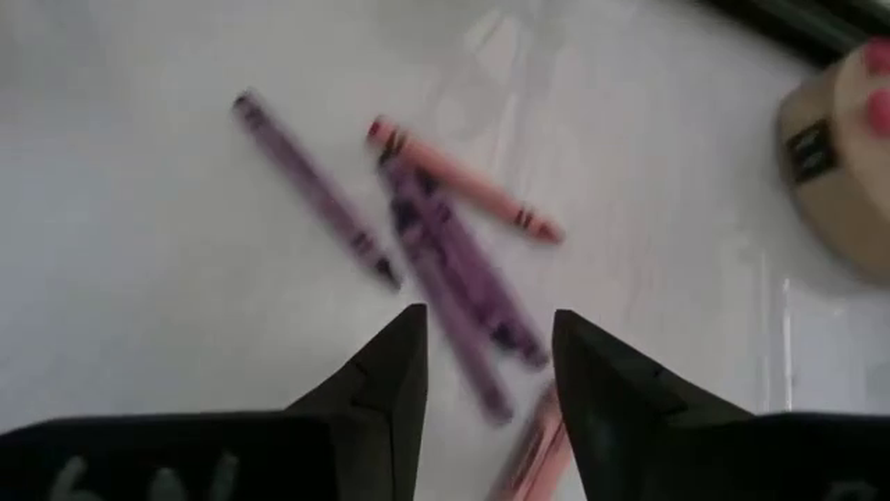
how far forward must the claw go to be level with the purple crayons near x=452, y=272
[centimetres] Roughly is fine. Reply in plain English.
The fingertips would draw even with the purple crayons near x=452, y=272 after a forward move of 7 cm.
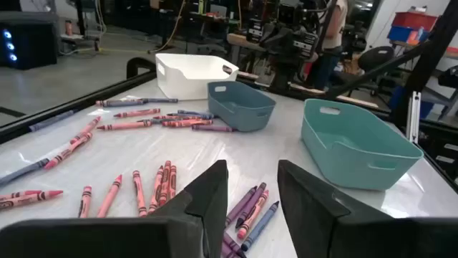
how far forward must the claw go to be level with the crayons near x=166, y=183
[centimetres] Roughly is fine. Reply in plain English.
The fingertips would draw even with the crayons near x=166, y=183 after a forward move of 17 cm.
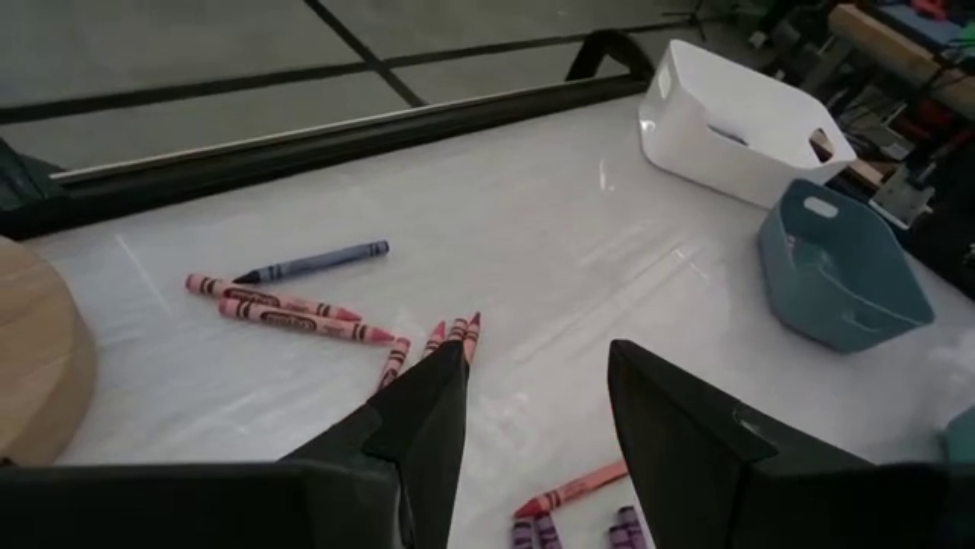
how far forward must the claw go to be level with the wooden disc near x=31, y=351
[centimetres] Roughly is fine. Reply in plain English.
The fingertips would draw even with the wooden disc near x=31, y=351 after a forward move of 7 cm.
